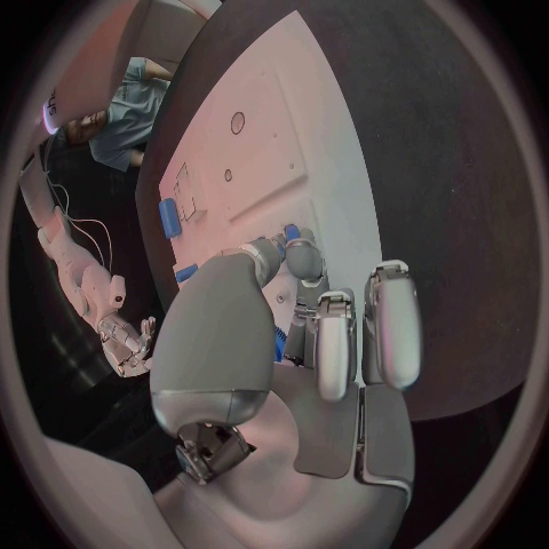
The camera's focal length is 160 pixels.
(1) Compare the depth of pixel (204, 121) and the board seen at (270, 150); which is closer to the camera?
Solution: the board seen at (270, 150)
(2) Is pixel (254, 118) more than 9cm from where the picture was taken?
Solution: yes
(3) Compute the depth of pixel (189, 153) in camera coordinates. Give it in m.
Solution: approximately 0.208m
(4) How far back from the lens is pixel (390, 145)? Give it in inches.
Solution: approximately 3.5in
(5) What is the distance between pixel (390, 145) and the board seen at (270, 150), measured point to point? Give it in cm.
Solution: approximately 10.9cm
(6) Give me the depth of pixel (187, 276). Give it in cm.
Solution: approximately 22.9cm
